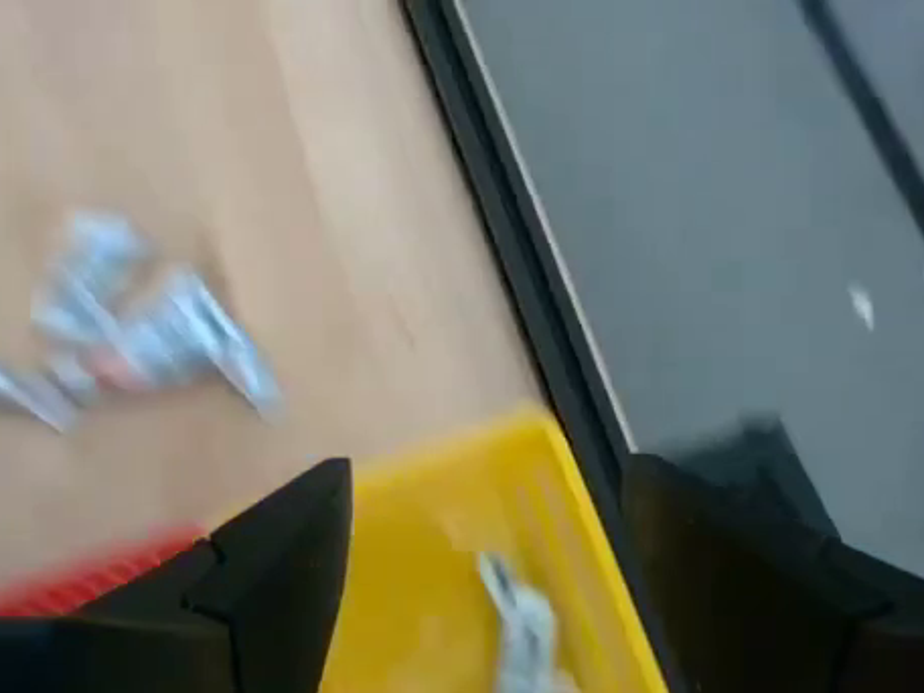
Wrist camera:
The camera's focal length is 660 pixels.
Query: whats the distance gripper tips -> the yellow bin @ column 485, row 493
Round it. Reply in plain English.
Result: Measured at the fingertips, my distance to the yellow bin @ column 485, row 493 is 15 cm.
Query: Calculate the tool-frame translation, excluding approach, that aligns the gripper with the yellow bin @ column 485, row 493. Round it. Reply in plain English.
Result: In the end effector's frame, pointing the fingers straight at the yellow bin @ column 485, row 493 calls for a shift of 1 cm to the right and 8 cm down.
